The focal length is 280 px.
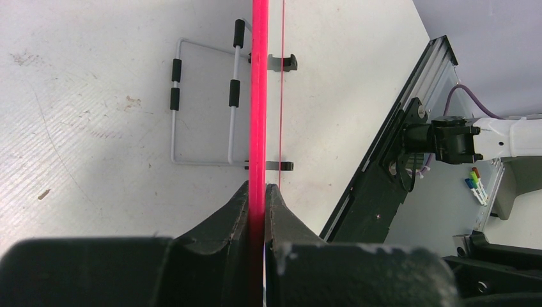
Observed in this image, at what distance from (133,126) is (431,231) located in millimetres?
706

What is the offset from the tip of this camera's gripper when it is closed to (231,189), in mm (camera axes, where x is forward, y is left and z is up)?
(231, 48, -28)

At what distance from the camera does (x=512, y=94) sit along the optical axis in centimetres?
70.6

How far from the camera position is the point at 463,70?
728 mm

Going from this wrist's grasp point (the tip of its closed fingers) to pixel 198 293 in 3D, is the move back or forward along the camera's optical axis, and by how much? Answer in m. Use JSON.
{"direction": "back", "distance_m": 0.100}

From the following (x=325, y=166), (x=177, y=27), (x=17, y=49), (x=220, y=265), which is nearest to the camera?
(x=220, y=265)

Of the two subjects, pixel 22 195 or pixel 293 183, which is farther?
pixel 293 183

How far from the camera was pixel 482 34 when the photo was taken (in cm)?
63.9

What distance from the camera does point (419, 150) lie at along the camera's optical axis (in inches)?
22.31

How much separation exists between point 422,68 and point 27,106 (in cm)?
72.0

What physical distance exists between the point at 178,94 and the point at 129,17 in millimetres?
96

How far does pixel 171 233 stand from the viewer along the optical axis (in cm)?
33.8

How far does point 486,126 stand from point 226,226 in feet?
1.734

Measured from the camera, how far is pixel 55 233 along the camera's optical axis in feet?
0.900

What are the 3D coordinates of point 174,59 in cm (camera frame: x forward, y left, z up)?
(33.0, 11.4, 11.7)

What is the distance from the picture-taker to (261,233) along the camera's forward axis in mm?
102

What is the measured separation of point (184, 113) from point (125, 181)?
0.343 ft

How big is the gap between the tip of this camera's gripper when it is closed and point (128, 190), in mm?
223

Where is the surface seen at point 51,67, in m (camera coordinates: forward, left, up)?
(0.268, 0.214, 0.088)

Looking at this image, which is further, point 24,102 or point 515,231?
point 515,231

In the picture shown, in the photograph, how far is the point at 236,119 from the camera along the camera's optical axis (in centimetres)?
38.1

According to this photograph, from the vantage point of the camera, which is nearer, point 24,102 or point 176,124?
point 24,102

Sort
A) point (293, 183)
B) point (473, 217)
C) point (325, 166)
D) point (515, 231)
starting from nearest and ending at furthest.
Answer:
point (293, 183)
point (325, 166)
point (473, 217)
point (515, 231)

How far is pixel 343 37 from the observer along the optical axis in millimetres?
493

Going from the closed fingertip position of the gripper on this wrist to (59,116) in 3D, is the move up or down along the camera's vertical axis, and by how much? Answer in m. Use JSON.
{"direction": "up", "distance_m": 0.058}

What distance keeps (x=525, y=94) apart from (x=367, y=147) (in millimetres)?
501

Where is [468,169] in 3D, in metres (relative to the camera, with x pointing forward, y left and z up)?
(0.797, -0.579, -0.035)
